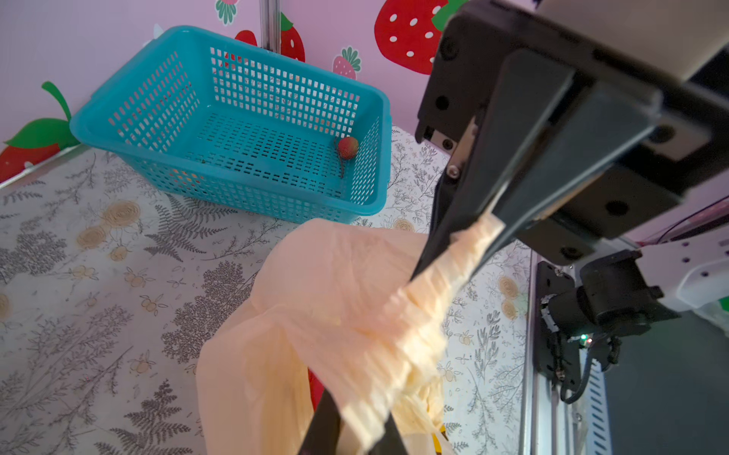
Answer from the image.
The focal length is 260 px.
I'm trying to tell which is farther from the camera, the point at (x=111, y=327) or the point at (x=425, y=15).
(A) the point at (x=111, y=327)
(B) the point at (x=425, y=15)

(B)

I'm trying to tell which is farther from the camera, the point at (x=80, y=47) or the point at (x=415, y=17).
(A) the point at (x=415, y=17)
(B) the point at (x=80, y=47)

(A)

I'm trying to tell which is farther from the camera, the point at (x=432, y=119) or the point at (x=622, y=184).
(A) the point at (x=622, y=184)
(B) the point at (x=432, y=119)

(B)

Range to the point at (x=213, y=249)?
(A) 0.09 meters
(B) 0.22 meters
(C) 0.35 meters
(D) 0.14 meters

(C)

